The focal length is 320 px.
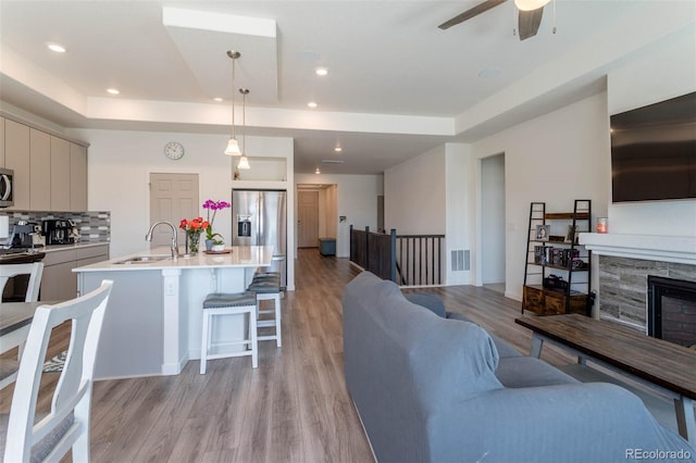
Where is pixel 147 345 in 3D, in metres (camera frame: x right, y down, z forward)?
(-1.61, 0.91, 2.58)

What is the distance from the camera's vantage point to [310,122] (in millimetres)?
5000

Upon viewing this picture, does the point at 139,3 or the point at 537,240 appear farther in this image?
the point at 537,240

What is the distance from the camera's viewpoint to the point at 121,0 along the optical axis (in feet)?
8.12

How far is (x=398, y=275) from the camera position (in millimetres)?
7637

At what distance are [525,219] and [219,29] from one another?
15.0 feet

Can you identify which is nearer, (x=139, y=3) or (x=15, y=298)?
(x=139, y=3)

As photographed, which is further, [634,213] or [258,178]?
[258,178]

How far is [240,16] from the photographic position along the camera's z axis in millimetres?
2666

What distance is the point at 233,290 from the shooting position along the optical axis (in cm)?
305

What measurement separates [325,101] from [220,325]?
330 cm

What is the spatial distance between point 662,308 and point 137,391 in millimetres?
4344

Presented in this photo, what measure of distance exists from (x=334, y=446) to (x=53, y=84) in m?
4.92

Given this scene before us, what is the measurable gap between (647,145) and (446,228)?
11.6ft

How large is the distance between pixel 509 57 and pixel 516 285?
3.25 m

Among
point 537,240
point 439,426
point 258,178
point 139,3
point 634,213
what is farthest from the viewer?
point 258,178

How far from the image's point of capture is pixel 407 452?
3.80ft

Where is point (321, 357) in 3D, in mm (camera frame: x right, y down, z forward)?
(-244, 1150, 2938)

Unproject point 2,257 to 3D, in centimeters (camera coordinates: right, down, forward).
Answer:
(-349, 26, 324)

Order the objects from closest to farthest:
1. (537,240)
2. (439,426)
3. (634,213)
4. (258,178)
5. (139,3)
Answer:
(439,426), (139,3), (634,213), (537,240), (258,178)

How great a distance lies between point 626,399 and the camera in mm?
1081

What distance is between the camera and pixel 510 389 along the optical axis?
3.56 feet

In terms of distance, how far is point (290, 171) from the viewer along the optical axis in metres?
5.61
